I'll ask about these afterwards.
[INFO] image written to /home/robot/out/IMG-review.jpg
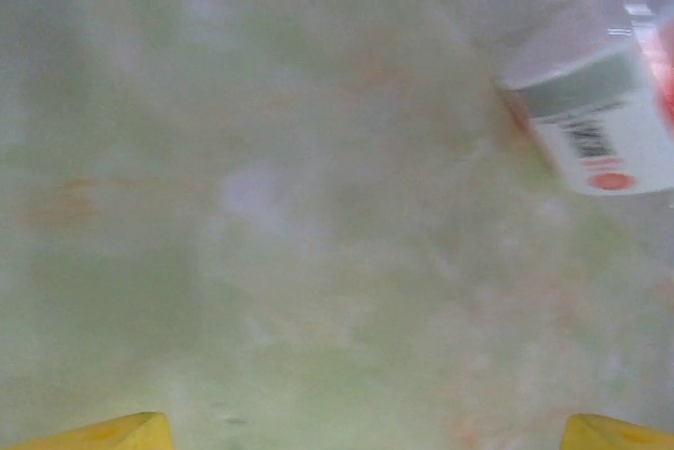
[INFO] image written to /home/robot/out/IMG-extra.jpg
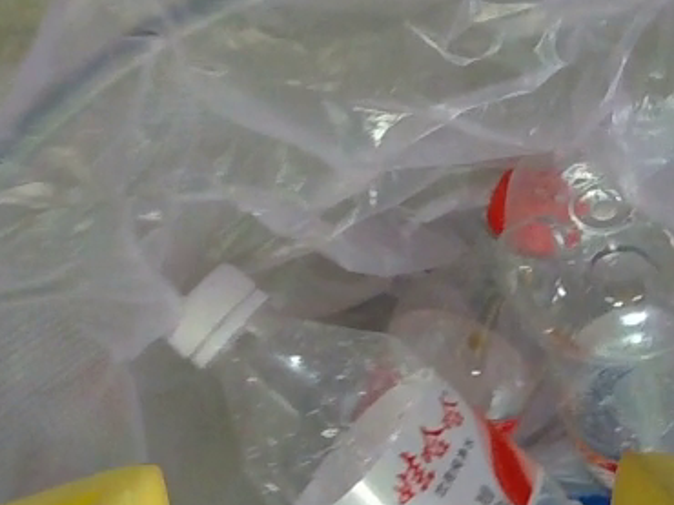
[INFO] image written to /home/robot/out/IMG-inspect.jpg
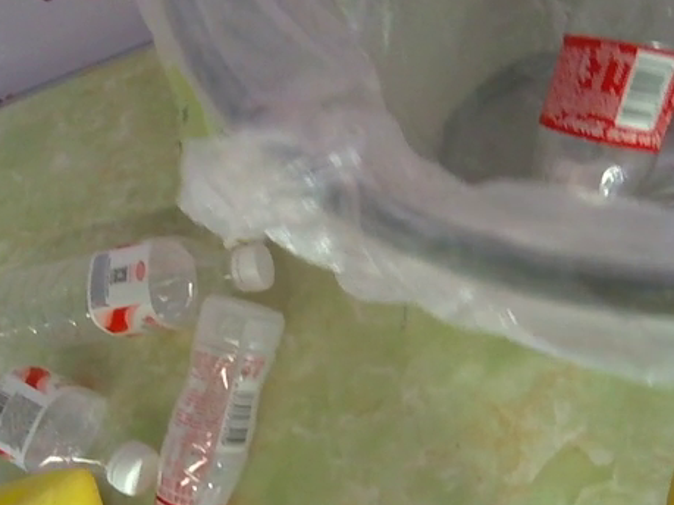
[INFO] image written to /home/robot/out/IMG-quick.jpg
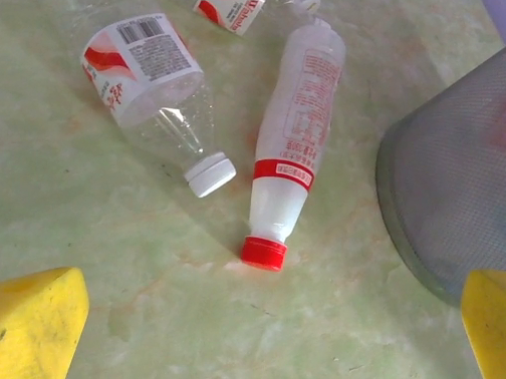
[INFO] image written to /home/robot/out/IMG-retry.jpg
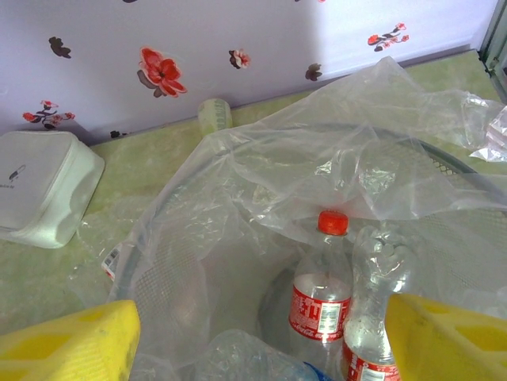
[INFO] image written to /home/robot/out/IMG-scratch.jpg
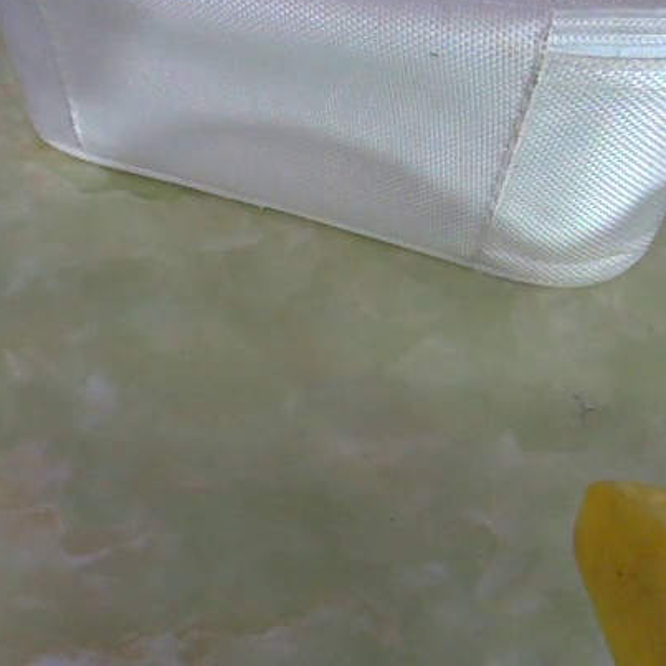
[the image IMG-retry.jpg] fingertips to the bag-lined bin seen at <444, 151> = right: 12.1 cm, up: 1.2 cm, forward: 12.2 cm
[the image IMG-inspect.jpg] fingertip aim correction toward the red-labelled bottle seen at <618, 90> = right: 10.3 cm, up: 3.9 cm
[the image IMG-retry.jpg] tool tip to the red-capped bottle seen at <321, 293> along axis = 17.3 cm
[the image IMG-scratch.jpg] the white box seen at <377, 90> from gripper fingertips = 11.8 cm
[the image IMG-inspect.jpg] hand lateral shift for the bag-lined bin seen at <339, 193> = left: 0.8 cm
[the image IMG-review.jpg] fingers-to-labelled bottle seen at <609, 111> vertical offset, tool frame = up: 5.1 cm
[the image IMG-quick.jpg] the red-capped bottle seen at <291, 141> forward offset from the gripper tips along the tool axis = 18.7 cm
